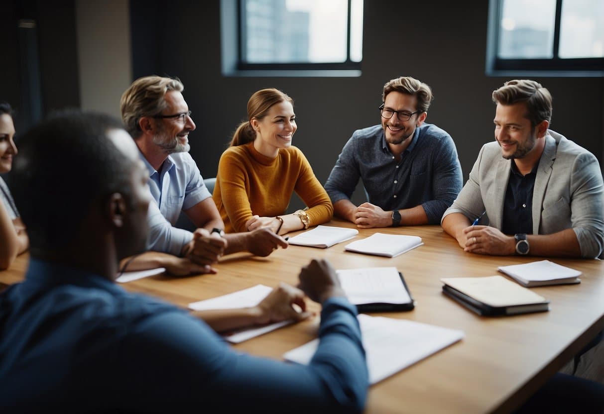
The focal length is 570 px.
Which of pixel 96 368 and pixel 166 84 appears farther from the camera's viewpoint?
pixel 166 84

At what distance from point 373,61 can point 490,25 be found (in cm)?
81

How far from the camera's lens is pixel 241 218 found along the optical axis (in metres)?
2.50

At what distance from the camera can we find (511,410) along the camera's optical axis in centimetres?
106

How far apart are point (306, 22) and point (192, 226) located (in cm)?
251

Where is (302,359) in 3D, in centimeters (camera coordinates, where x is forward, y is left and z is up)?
(115, 0, -31)

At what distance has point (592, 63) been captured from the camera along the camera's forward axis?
343 cm

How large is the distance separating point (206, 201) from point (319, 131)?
2.04 metres

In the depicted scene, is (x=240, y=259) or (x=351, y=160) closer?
(x=240, y=259)

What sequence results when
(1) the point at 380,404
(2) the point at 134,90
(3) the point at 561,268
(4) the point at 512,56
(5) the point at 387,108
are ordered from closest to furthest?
1. (1) the point at 380,404
2. (3) the point at 561,268
3. (2) the point at 134,90
4. (5) the point at 387,108
5. (4) the point at 512,56

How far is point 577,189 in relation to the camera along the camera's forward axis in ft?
7.00

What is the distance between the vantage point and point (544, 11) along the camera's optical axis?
11.7 ft

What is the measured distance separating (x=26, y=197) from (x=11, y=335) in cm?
20

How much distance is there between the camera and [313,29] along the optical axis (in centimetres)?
449

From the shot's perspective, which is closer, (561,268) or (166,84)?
(561,268)

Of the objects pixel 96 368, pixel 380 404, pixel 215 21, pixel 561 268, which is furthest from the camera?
pixel 215 21

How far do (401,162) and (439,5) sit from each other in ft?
4.54

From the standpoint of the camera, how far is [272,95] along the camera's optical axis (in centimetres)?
279

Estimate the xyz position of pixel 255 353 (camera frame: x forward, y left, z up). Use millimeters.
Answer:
(1206, 98, -307)

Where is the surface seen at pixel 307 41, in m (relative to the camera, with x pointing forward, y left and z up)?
(4.54, -0.04, 1.31)

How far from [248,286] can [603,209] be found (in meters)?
1.35

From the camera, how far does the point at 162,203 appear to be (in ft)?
7.69

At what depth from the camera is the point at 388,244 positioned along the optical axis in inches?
84.9
